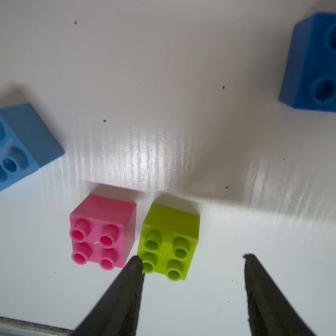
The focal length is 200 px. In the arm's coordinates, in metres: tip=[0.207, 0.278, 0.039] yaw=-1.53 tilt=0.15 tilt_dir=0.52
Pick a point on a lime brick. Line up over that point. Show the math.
Lime brick: at (169, 243)
Spot straight below the gripper: (192, 243)
Error right in the image ≈ -0.013 m
Error up in the image ≈ -0.001 m
Image right, in the arm's axes = (cos(yaw), sin(yaw)) = (cos(-1.53), sin(-1.53)) = (0.041, -0.999)
Image up, in the arm's axes = (-sin(yaw), cos(yaw)) = (0.999, 0.041)
Move = error right · image right + error up · image up = -0.013 · (0.041, -0.999) + (-0.001) · (0.999, 0.041) = (-0.002, 0.013) m
New position = tip + move = (0.207, 0.278) + (-0.002, 0.013) = (0.205, 0.291) m
Length of the move = √((-0.002)² + 0.013²) = 0.013 m
Lined up before the move (within 0.02 m)? 0.013 < 0.02, so yes
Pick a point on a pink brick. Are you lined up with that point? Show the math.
Pink brick: at (102, 230)
Spot straight below the gripper: (192, 243)
Error right in the image ≈ -0.052 m
Error up in the image ≈ 0.004 m
Image right, in the arm's axes = (cos(yaw), sin(yaw)) = (cos(-1.53), sin(-1.53)) = (0.041, -0.999)
Image up, in the arm's axes = (-sin(yaw), cos(yaw)) = (0.999, 0.041)
Move = error right · image right + error up · image up = -0.052 · (0.041, -0.999) + 0.004 · (0.999, 0.041) = (0.002, 0.052) m
New position = tip + move = (0.207, 0.278) + (0.002, 0.052) = (0.209, 0.330) m
Length of the move = √(0.002² + 0.052²) = 0.052 m
Lined up (within 0.02 m)? 0.052 ≥ 0.02, so no
